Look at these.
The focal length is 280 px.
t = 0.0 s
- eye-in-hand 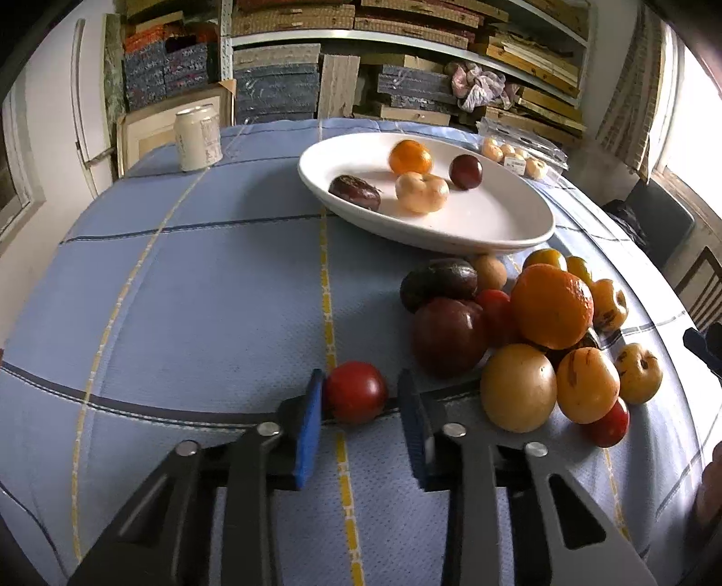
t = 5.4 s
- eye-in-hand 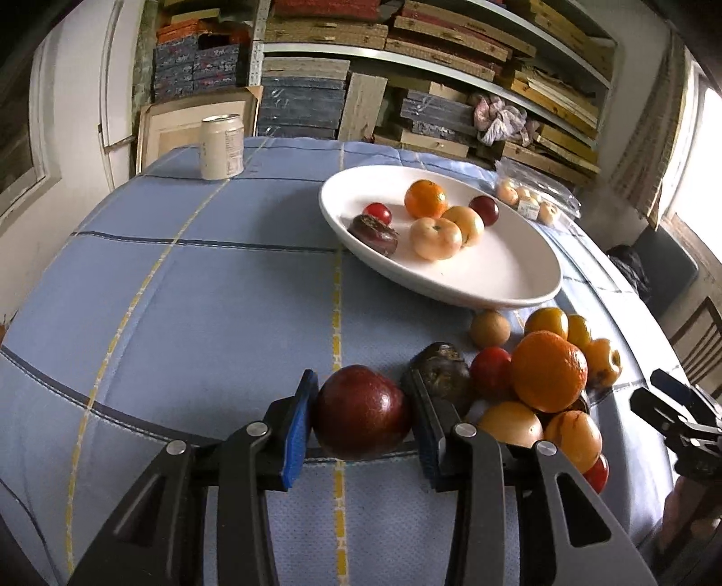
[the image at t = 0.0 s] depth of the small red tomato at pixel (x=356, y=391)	4 inches
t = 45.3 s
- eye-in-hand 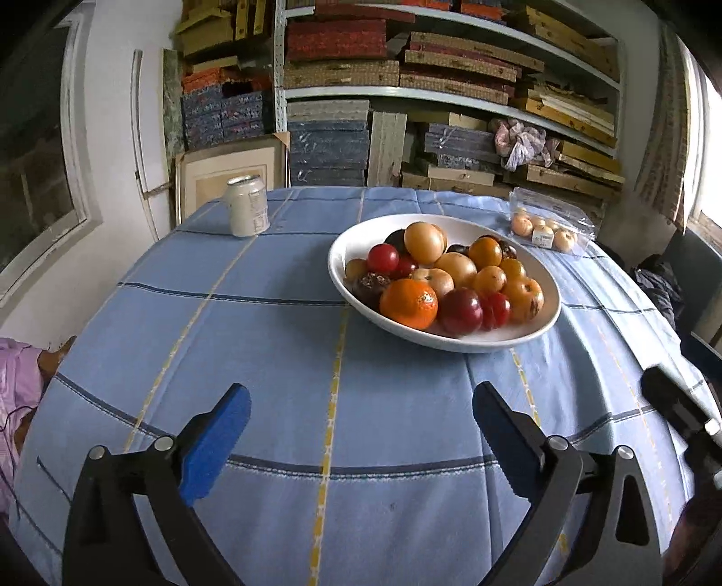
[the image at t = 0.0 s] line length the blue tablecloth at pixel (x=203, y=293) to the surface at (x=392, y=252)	5 inches
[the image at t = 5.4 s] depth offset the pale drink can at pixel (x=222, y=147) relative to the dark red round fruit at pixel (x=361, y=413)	7 inches
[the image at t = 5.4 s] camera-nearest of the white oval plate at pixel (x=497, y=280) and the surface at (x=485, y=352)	the surface at (x=485, y=352)
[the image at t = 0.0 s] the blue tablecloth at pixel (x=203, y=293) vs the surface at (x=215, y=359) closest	the surface at (x=215, y=359)
